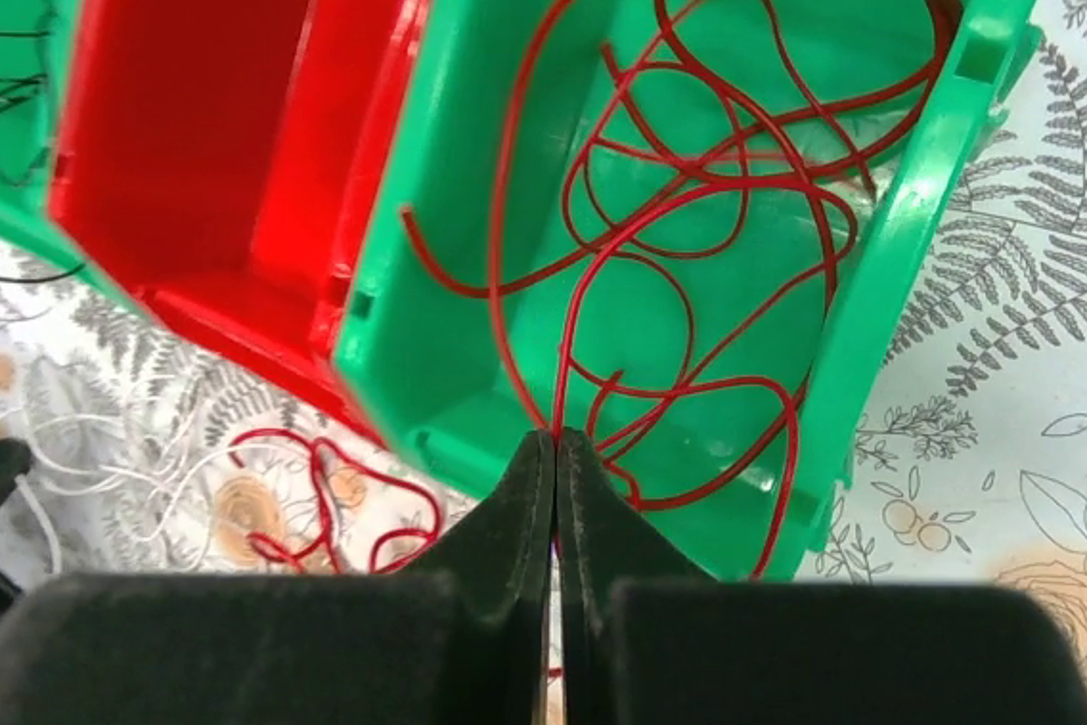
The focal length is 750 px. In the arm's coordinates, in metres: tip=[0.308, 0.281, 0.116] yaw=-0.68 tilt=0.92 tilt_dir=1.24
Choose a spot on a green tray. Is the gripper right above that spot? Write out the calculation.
Green tray: at (414, 352)
Going straight down, the gripper lands at: (684, 406)
Error right in the picture ≈ -0.059 m
Error up in the picture ≈ 0.018 m
Picture right, in the arm's axes = (cos(yaw), sin(yaw)) = (cos(-0.68), sin(-0.68)) = (0.778, -0.629)
Picture up, in the arm's axes = (-sin(yaw), cos(yaw)) = (0.629, 0.778)
Move = error right · picture right + error up · picture up = -0.059 · (0.778, -0.629) + 0.018 · (0.629, 0.778) = (-0.035, 0.051) m
Target = tip + move = (0.308, 0.281) + (-0.035, 0.051) = (0.273, 0.332) m
Distance to move = √((-0.035)² + 0.051²) = 0.062 m
Lined up (within 0.02 m)? 0.062 ≥ 0.02, so no
